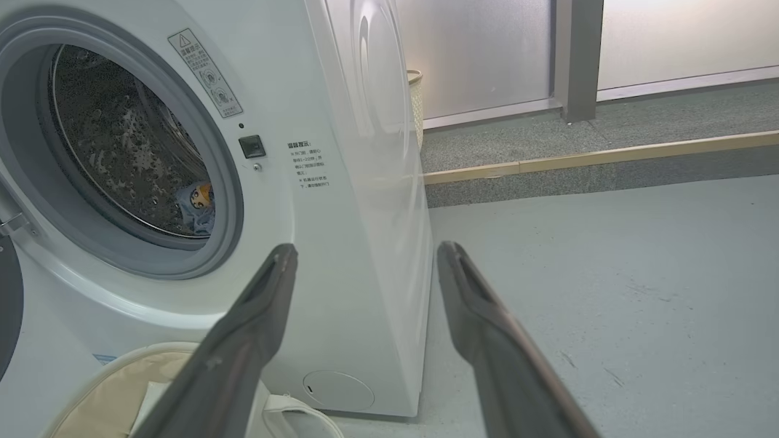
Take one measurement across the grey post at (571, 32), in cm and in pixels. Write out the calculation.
True size: about 13.3 cm
Endpoints: (553, 32), (601, 32)
Size in pixels = 601 - 553 = 48 px
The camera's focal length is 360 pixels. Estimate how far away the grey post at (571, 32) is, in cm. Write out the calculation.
Depth = focal length * true size / size in pixels = 360 * 13.3 / 48 = 99.8 cm
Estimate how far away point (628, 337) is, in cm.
60.4
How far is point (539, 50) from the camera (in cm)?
112.1
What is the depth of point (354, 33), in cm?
37.7
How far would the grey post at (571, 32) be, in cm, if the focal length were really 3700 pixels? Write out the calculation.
Depth = focal length * true size / size in pixels = 3700 * 13.3 / 48 = 1025.2 cm
